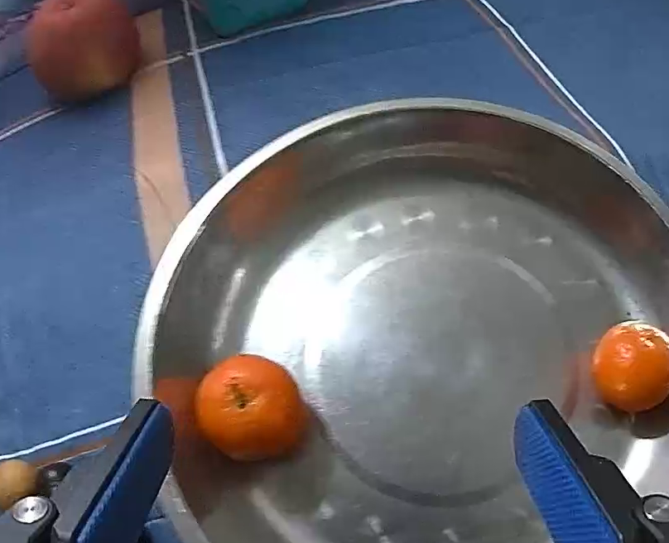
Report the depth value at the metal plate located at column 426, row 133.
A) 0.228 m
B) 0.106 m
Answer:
A)
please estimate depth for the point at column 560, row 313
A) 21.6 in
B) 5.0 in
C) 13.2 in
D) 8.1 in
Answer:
D)
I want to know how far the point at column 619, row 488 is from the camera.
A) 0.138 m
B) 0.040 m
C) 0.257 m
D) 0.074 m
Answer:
D)
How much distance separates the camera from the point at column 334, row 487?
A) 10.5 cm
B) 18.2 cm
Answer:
B)
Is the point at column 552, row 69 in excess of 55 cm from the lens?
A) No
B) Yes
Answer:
A)
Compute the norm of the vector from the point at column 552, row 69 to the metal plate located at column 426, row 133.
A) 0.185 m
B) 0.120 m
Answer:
B)
